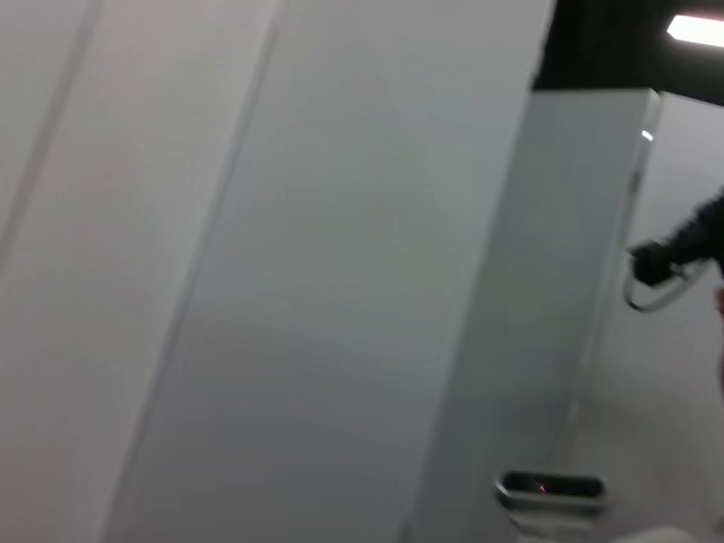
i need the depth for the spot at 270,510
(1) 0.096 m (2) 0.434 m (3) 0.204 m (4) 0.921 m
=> (4)
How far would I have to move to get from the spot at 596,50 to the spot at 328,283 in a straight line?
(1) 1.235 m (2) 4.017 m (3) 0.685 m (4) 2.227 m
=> (4)
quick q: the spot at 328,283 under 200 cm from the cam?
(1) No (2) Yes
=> (2)
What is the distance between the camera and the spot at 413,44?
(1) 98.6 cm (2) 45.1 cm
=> (1)
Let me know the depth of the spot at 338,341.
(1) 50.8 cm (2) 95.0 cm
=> (2)
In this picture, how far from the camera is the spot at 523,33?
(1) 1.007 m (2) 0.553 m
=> (1)
